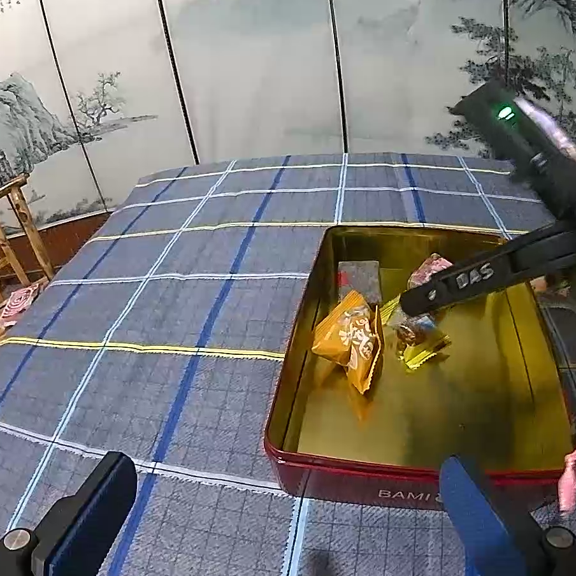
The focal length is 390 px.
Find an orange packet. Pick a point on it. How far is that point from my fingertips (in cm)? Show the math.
Where the fingertips would meet: at (288, 448), depth ≈ 13.1 cm
Orange packet: at (346, 337), depth ≈ 27.1 cm
Ahead = object depth - fingertip depth = 27.1 - 13.1 = 14.0 cm
Right of the fingertips ≈ 4.0 cm
Down from the fingertips ≈ -4.1 cm
Total distance = sqrt(ahead^2 + right^2 + down^2) = sqrt(14.0^2 + 4.0^2 + (-4.1)^2) = 15.1 cm
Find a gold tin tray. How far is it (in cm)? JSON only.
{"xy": [487, 401], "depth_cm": 25.6}
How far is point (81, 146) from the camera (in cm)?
121.4
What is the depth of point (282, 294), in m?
0.368
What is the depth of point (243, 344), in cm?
32.7
